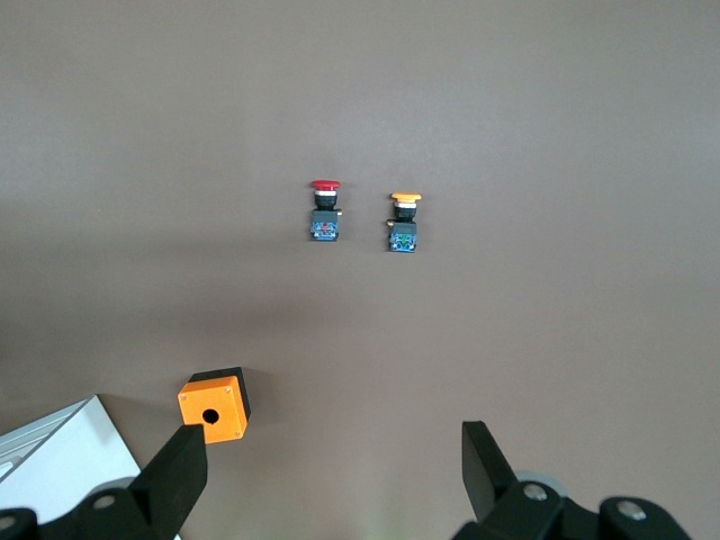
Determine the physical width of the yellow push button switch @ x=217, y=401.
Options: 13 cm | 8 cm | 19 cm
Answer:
8 cm
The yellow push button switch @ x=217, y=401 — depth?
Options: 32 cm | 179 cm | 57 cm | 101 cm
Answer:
57 cm
